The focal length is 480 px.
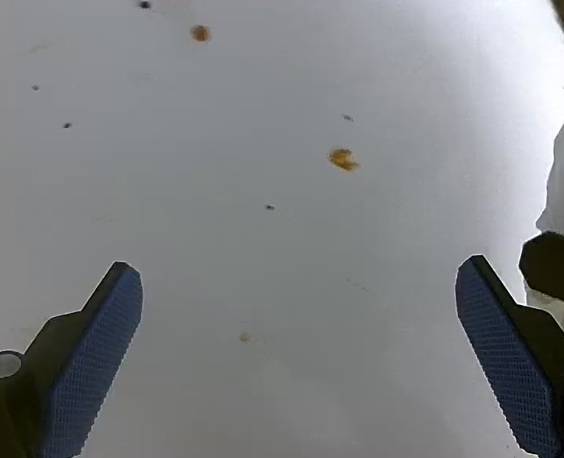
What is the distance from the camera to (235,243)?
0.27m

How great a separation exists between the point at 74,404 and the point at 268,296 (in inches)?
7.57

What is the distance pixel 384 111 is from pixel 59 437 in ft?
0.92

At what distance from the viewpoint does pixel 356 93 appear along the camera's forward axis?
30.3 cm

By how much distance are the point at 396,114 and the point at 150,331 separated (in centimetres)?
20.6

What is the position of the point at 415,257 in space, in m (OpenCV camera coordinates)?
(0.082, 0.019, 0.291)

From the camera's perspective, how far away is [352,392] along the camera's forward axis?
10.53 inches

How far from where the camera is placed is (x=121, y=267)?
0.11m

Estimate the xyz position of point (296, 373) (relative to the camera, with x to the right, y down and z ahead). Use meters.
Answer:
(0.008, 0.082, 0.263)

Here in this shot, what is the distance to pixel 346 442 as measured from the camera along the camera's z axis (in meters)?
0.26

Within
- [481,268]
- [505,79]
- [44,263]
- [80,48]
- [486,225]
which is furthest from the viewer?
[505,79]

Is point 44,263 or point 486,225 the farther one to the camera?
point 486,225

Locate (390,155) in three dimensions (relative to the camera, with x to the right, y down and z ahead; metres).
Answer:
(0.069, -0.046, 0.300)

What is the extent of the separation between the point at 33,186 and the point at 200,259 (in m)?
0.10

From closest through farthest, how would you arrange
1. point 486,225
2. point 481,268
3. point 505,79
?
point 481,268 < point 486,225 < point 505,79

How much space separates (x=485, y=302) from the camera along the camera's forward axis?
98mm

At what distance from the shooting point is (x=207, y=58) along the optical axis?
0.28 metres

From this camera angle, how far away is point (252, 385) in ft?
0.84

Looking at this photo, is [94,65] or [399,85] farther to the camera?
[399,85]

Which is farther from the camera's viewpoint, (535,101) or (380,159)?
(535,101)

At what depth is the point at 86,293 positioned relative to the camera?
24.6 centimetres

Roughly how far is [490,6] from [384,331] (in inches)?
11.13

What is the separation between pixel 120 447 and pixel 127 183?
14.9 centimetres
